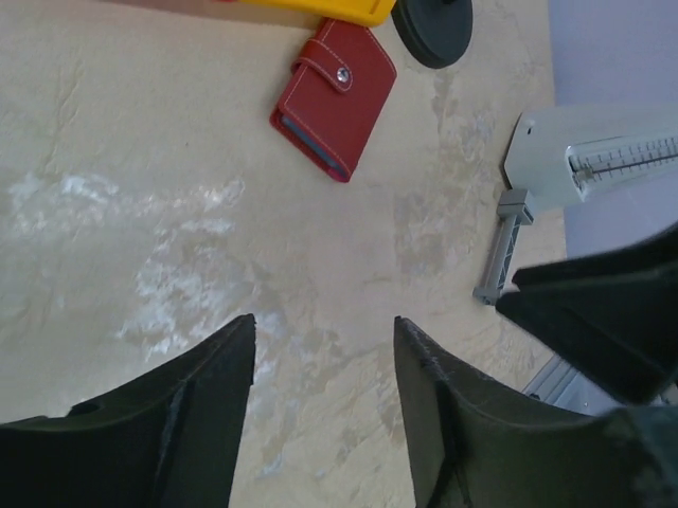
direct distance pixel (x=86, y=285)–pixel (x=150, y=239) (cm): 3.9
3D distance between pixel (x=263, y=349) and pixel (x=503, y=375) (cm): 35.7
depth reading for pixel (x=263, y=349) (cm): 27.6
direct distance pixel (x=24, y=197)–pixel (x=565, y=382) (cm): 70.4
pixel (x=565, y=382) distance to camera (cm): 64.0
